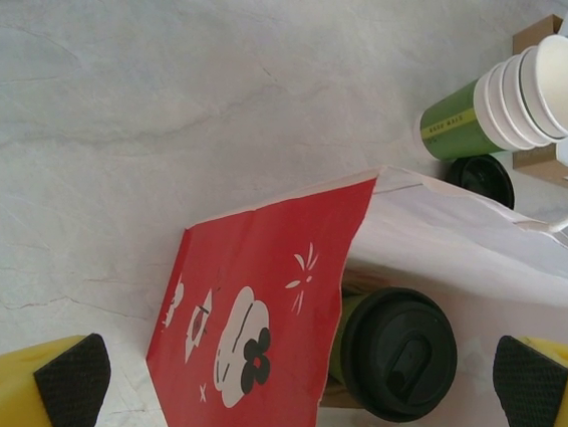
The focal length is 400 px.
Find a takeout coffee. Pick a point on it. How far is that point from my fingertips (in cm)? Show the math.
Where the fingertips would meet: pixel (301, 357), depth ≈ 9.3 cm
Takeout coffee: pixel (399, 352), depth ≈ 25.8 cm
Forward = object depth - fingertip depth = 25.8 - 9.3 = 16.5 cm
Right of the fingertips ≈ 6.6 cm
Down from the fingertips ≈ 5.9 cm
Straight-line distance = √(forward² + right² + down²) = √(16.5² + 6.6² + 5.9²) = 18.7 cm
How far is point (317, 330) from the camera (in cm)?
10.5
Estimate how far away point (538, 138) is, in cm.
34.4
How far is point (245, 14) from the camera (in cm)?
37.8
